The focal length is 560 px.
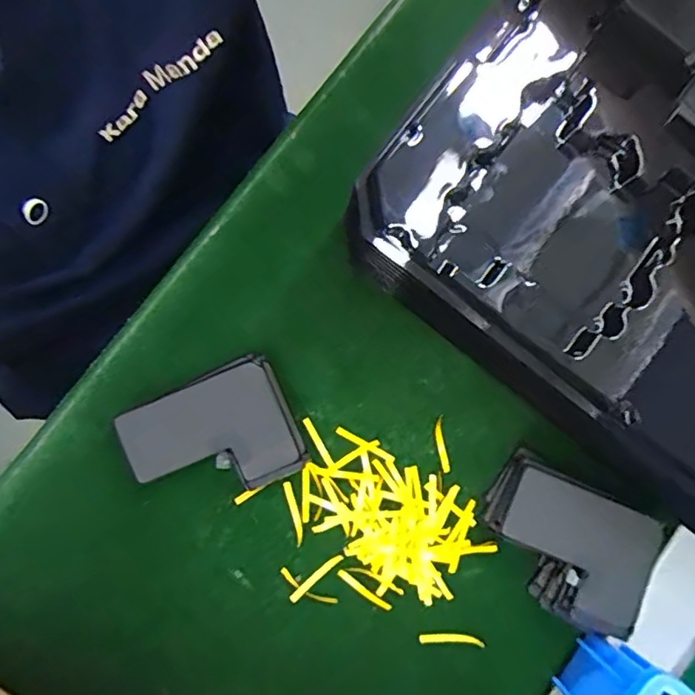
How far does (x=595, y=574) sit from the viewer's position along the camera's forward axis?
0.905 feet

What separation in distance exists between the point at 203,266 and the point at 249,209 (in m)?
0.039

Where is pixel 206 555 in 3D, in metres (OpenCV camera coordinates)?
(-0.073, 0.107, 0.290)

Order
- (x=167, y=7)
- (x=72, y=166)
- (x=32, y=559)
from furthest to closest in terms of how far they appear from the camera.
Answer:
(x=32, y=559)
(x=72, y=166)
(x=167, y=7)

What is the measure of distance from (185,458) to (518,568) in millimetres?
183

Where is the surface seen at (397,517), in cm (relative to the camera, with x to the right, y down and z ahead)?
(2.6, 8.9, 29.3)

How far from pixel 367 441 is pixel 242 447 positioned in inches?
2.56

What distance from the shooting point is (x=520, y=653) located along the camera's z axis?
0.964ft

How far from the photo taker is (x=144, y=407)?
27.7 centimetres

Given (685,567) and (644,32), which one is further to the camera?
(685,567)

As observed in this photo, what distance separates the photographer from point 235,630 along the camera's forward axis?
0.945 ft

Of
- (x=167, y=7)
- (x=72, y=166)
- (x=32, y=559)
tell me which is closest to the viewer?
(x=167, y=7)

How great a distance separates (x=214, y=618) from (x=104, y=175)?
228mm

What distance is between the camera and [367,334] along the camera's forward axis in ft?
0.992

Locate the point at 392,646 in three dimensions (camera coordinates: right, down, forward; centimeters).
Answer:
(2.3, 15.5, 29.2)

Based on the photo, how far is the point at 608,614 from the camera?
0.275 meters

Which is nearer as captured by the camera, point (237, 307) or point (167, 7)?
point (167, 7)

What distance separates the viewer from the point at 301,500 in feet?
0.961

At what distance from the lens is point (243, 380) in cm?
28.3

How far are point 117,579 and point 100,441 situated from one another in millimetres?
70

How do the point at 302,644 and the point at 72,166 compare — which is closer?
the point at 72,166

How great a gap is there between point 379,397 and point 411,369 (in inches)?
0.90

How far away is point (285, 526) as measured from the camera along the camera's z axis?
29.2 cm
